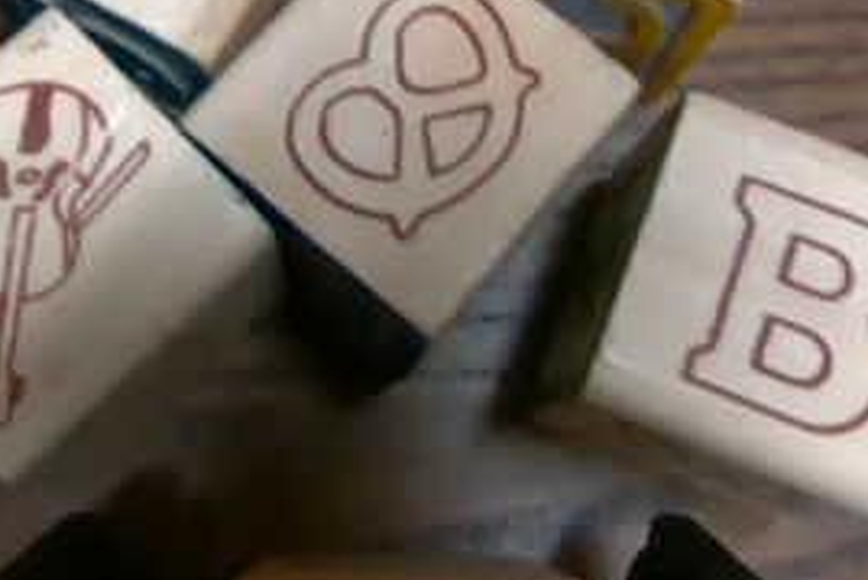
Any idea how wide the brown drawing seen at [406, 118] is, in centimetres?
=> 1.6 cm or so.
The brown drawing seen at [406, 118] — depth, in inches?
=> 3.6 in from the camera.
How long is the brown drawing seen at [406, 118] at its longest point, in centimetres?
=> Maybe 2.2 cm.
